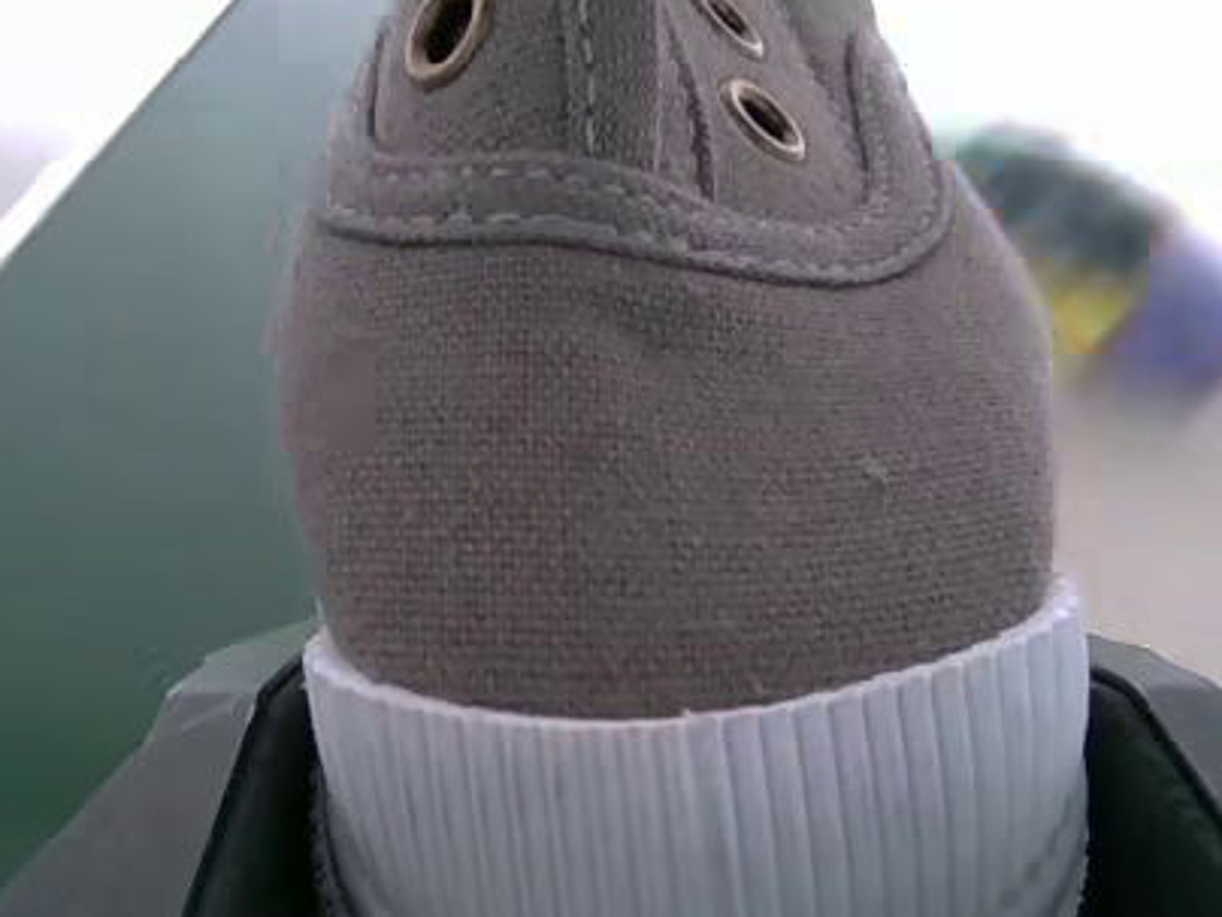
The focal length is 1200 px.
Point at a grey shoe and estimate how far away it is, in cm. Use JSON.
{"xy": [700, 658], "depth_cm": 6.8}
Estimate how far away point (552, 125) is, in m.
0.071
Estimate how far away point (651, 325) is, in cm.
7.0
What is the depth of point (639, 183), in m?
0.071
